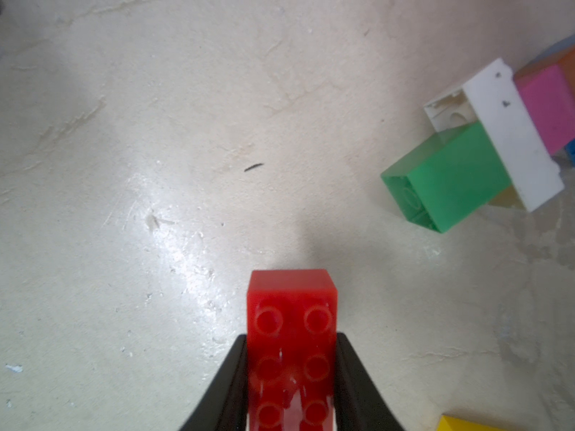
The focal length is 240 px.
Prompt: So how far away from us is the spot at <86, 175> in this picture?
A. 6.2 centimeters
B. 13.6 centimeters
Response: B

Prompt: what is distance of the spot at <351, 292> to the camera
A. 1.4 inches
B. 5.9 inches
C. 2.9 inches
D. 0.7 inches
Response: B

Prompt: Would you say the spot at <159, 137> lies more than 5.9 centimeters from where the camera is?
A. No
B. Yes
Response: B

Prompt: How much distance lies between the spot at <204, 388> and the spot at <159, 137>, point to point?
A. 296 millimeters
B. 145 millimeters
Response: B

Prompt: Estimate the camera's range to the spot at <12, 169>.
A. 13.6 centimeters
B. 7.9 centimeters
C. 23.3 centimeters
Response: A

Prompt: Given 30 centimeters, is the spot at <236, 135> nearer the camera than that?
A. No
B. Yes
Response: B

